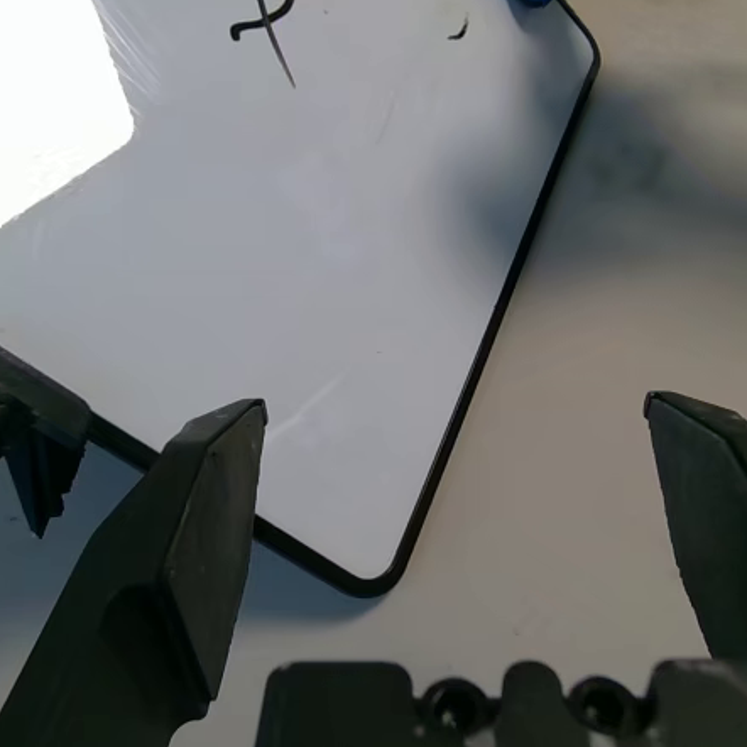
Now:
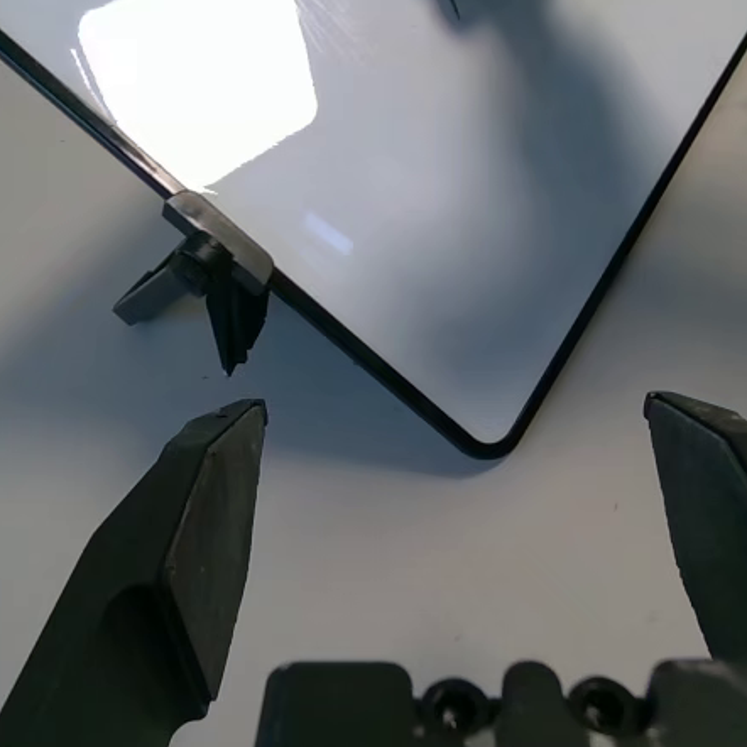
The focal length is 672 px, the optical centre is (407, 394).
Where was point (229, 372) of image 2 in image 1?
[39, 533]
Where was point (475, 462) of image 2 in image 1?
[356, 602]
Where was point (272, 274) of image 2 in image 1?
[90, 421]
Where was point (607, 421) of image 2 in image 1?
[495, 533]
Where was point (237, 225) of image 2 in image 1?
[35, 368]
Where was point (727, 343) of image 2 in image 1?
[604, 432]
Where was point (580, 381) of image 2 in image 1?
[461, 488]
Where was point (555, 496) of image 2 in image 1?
[449, 629]
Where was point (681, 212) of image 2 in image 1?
[542, 290]
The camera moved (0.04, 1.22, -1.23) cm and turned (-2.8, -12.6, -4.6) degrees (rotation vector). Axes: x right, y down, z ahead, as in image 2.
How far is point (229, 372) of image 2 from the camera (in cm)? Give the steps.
Same point in image 1: (39, 533)
Lens distortion: small
Without the rotation = (39, 533) rotated by (2.8, 12.6, 4.6) degrees = (207, 467)
Disparity in y = 467 − 372 = 95 px
Pixels from centre = 467 − 394 = 73 px
Depth = (focal length × move down − pixels from centre × move ahead) / disparity = (672 × 1.22 − 73 × (-1.23)) / 95 = (819.84 − (-89.79)) / 95 = 909.63 / 95 = 9.6 cm
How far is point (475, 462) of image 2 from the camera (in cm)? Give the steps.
Same point in image 1: (356, 602)
Lens distortion: small
Without the rotation = (356, 602) rotated by (2.8, 12.6, 4.6) degrees = (489, 569)
Disparity in y = 569 − 462 = 107 px
Pixels from centre = 569 − 394 = 175 px
Depth = (focal length × move down − pixels from centre × move ahead) / disparity = (672 × 1.22 − 175 × (-1.23)) / 107 = (819.84 − (-215.25)) / 107 = 1035.09 / 107 = 9.7 cm
